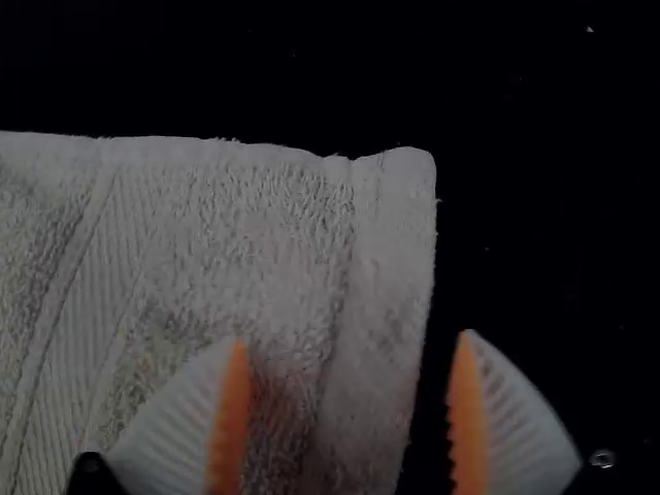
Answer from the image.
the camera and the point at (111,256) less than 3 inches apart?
no
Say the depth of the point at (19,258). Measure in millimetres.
128
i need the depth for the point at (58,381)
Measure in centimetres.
11.9
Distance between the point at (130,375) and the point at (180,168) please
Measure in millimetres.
53
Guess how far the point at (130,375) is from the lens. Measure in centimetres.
11.9
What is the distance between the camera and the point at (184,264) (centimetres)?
12.8
